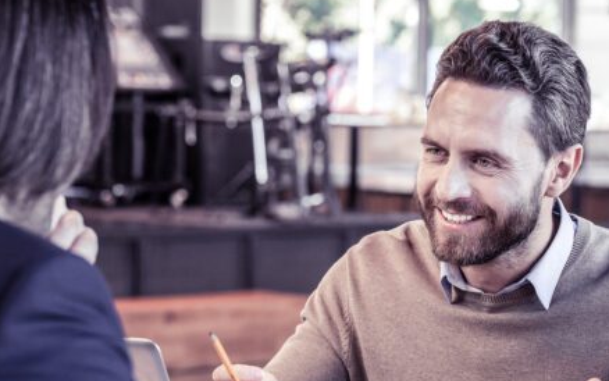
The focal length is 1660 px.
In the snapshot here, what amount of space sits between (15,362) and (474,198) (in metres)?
1.30

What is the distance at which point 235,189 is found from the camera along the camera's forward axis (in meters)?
11.9

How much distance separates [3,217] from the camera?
1.39 metres

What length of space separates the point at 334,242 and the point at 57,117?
892cm

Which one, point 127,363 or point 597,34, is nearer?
point 127,363

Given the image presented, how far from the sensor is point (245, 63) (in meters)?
10.8

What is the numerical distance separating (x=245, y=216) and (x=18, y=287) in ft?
30.5

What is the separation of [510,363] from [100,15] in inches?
46.8

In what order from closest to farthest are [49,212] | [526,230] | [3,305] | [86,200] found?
[3,305], [49,212], [526,230], [86,200]

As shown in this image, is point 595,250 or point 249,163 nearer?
point 595,250

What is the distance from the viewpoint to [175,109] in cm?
1131

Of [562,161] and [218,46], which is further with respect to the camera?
[218,46]

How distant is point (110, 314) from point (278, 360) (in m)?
1.32

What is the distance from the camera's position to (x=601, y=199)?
44.3ft

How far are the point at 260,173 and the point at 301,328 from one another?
323 inches

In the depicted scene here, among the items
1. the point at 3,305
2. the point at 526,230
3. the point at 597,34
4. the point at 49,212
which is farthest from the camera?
the point at 597,34

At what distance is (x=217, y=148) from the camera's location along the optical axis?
1193 cm

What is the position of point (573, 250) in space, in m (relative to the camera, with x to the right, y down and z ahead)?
(0.40, 0.09, 2.46)

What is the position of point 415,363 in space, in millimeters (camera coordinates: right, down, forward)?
(163, 257, 2459)

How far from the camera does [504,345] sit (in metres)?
2.40

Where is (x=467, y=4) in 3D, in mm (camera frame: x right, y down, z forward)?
(1395, -1586, 14237)

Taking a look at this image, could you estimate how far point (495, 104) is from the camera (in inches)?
95.3

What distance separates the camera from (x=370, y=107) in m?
13.4
